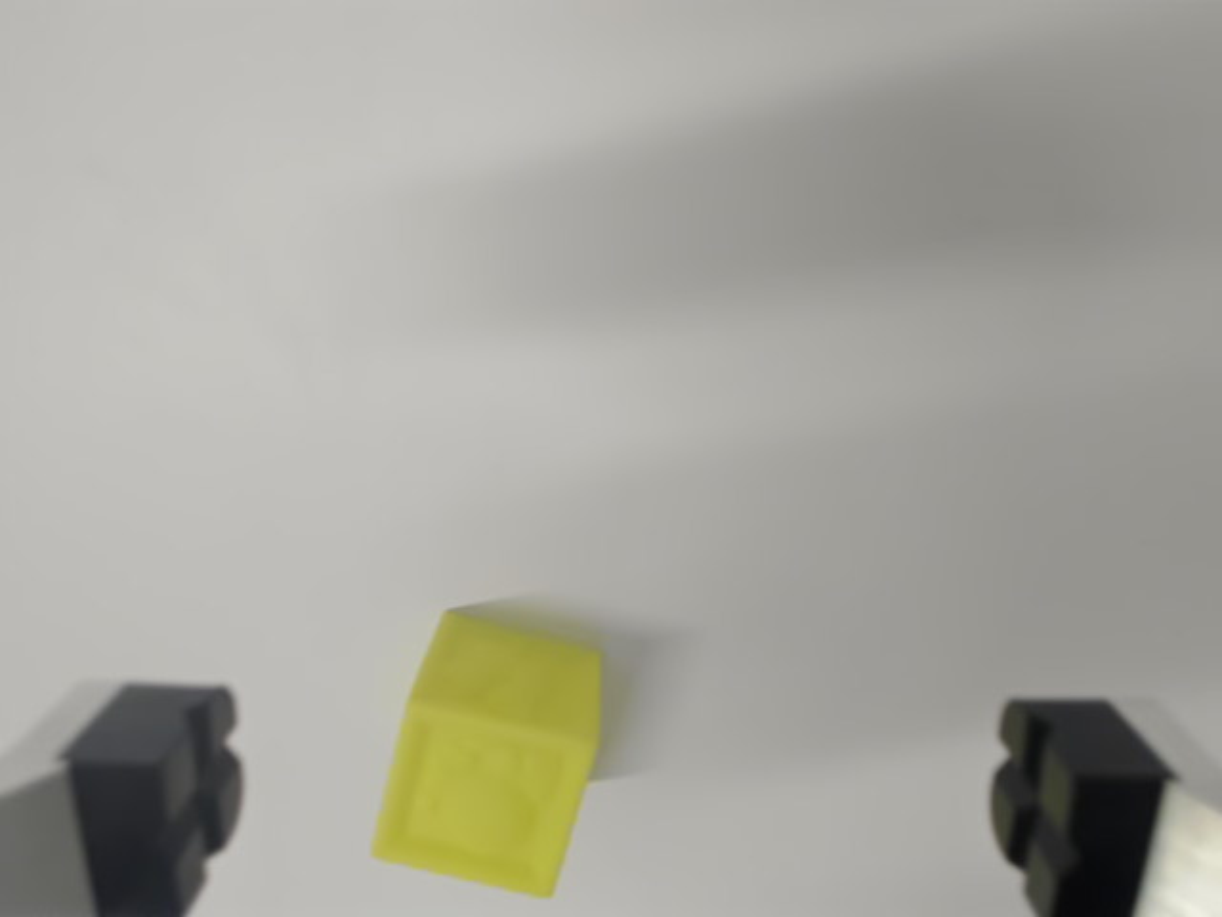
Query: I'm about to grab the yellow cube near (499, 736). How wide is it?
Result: About 5.4cm, judging by the image.
